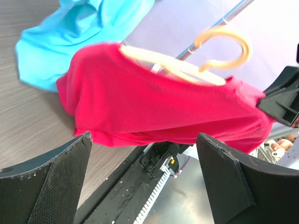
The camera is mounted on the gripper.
Straight-line distance, gripper fingertips to the red t-shirt seen at (163, 107)? Roughly is fine. Use a full sentence.
Answer: The red t-shirt seen at (163, 107) lies roughly 17 cm from the fingertips.
